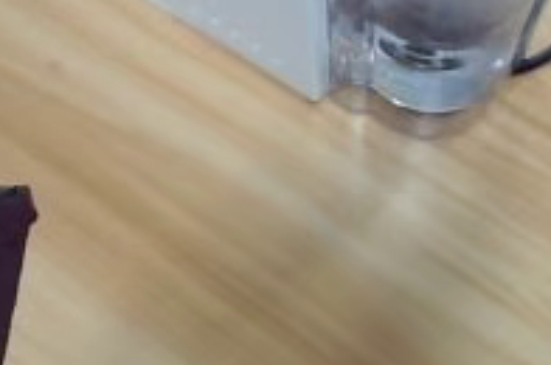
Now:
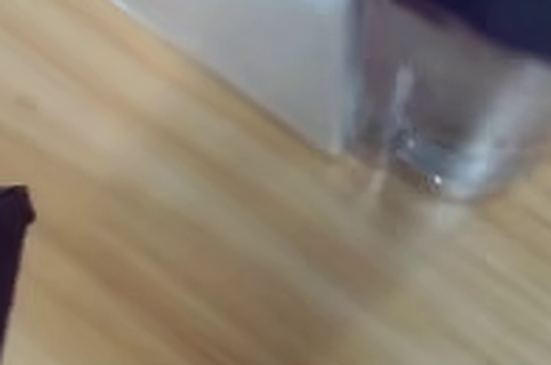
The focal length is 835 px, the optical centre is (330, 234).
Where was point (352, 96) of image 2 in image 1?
[328, 13]
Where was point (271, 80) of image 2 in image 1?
[261, 15]
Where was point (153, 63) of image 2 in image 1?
[162, 34]
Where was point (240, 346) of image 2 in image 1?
[235, 261]
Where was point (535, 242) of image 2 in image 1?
[495, 170]
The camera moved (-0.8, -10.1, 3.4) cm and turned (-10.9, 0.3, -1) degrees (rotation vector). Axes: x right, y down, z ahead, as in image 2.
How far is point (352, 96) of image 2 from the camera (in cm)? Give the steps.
In image 1: (328, 13)
Lens distortion: small
With the camera's turn undone = (328, 13) rotated by (10.9, -0.3, 1) degrees = (329, -168)
Shift in y = -168 − 96 = -264 px
Pixels from centre = -168 − 234 = -402 px
Depth = (focal length × move down − pixels from centre × move ahead) / shift = (835 × (-10.1) − (-402) × 3.4) / (-264) = (-8433.5 − (-1366.8)) / (-264) = -7066.7 / (-264) = 26.8 cm
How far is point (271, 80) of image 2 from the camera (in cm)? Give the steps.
In image 1: (261, 15)
Lens distortion: small
With the camera's turn undone = (261, 15) rotated by (10.9, -0.3, 1) degrees = (257, -167)
Shift in y = -167 − 80 = -247 px
Pixels from centre = -167 − 234 = -401 px
Depth = (focal length × move down − pixels from centre × move ahead) / shift = (835 × (-10.1) − (-401) × 3.4) / (-247) = (-8433.5 − (-1363.4)) / (-247) = -7070.1 / (-247) = 28.6 cm
